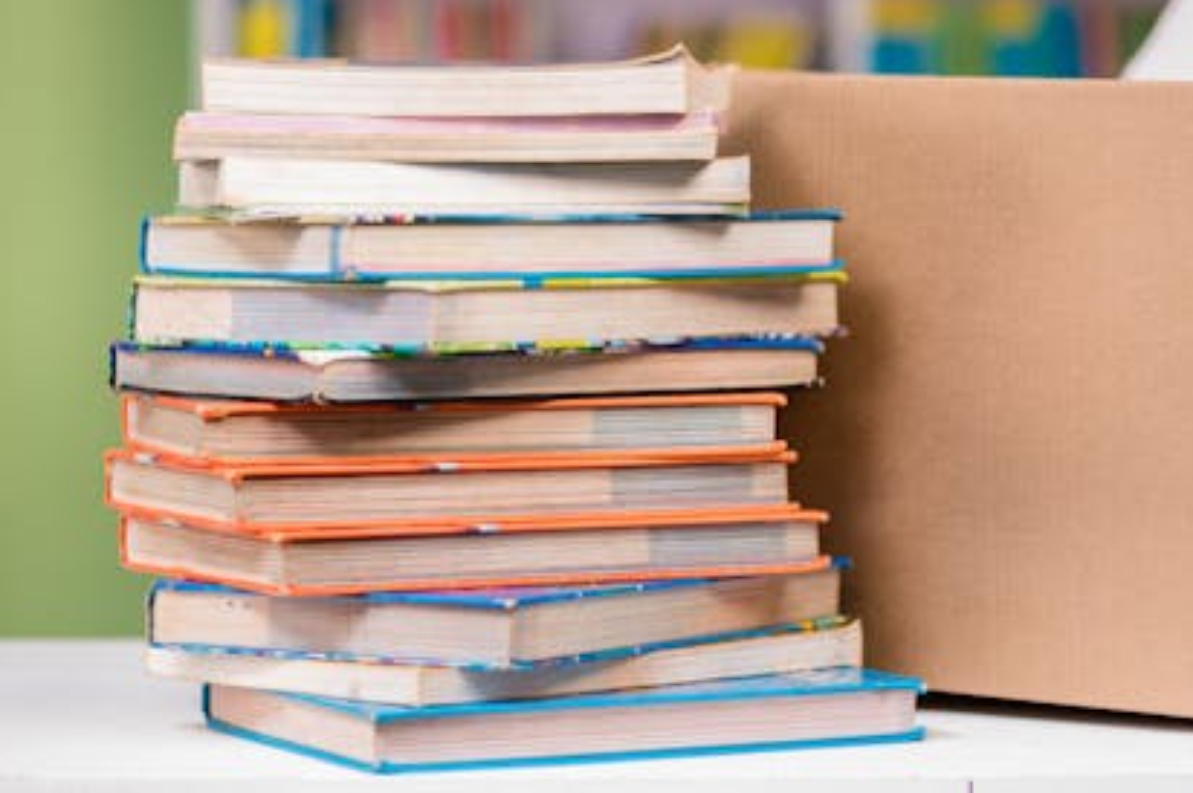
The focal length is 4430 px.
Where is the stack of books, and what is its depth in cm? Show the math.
Position in the image: (485, 421)
Endpoints: (178, 131), (896, 739)
Size in the image = sqrt((896 - 178)^2 + (739 - 131)^2) = 941 px
Physical size ≈ 30.8 cm
Distance = focal length * physical size / size in the image = 4430 * 30.8 / 941 = 145.0 cm
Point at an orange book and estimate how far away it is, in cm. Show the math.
Position in the image: (447, 487)
Endpoints: (105, 493), (789, 481)
Size in the image = sqrt((789 - 105)^2 + (493 - 481)^2) = 684 px
Physical size ≈ 22.2 cm
Distance = focal length * physical size / size in the image = 4430 * 22.2 / 684 = 143.8 cm
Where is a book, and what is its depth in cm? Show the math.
Position in the image: (461, 369)
Endpoints: (114, 374), (815, 369)
Size in the image = sqrt((815 - 114)^2 + (374 - 369)^2) = 701 px
Physical size ≈ 22.9 cm
Distance = focal length * physical size / size in the image = 4430 * 22.9 / 701 = 144.7 cm
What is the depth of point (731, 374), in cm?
147.5
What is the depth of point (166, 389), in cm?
148.0
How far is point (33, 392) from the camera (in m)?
3.708
